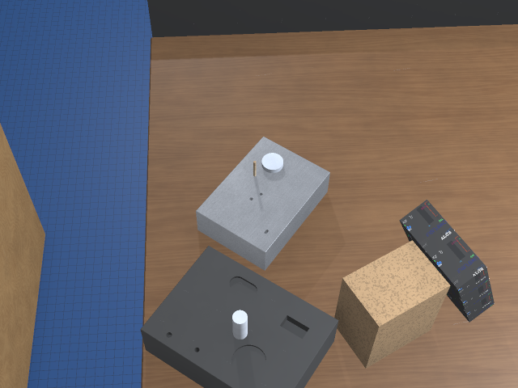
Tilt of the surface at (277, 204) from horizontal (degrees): 0°
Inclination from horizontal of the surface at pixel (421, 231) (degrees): 23°
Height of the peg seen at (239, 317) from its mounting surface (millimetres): 45 millimetres
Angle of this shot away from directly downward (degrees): 36°
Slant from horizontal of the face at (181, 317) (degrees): 0°
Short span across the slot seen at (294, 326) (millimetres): 18 millimetres
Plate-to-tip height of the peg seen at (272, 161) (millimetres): 8 millimetres
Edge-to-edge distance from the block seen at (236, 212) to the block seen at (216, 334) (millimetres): 41 millimetres
